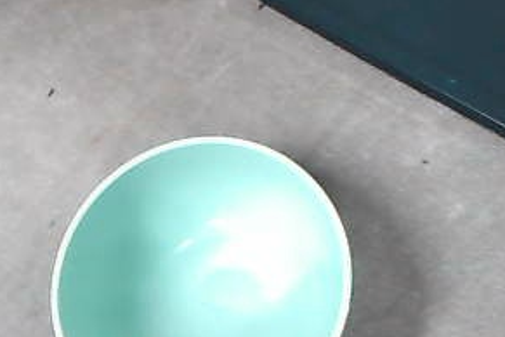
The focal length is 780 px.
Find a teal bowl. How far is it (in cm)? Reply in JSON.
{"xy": [207, 251], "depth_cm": 35.9}
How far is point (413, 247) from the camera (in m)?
0.332
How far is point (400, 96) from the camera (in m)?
0.359
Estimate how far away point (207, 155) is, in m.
0.326
